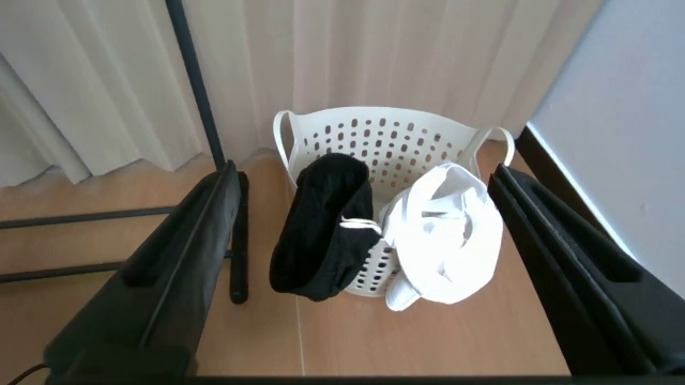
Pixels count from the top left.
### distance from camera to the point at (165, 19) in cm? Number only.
75.9

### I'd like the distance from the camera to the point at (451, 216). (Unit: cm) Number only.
59.8

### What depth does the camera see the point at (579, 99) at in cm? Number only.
100.2

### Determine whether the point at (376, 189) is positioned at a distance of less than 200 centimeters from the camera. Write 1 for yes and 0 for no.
1

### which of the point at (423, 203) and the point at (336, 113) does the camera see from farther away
point at (336, 113)

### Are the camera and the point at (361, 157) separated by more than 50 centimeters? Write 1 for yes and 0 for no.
1

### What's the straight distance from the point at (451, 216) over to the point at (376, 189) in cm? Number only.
42.9

